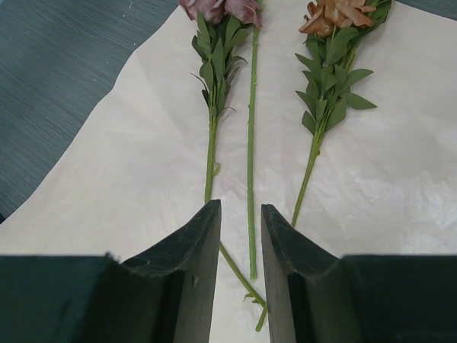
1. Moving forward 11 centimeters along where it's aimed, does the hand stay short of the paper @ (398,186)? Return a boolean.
False
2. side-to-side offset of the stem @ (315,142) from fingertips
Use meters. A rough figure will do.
0.07 meters right
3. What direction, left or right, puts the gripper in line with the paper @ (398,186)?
Right
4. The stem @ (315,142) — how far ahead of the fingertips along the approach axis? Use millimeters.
131 millimeters
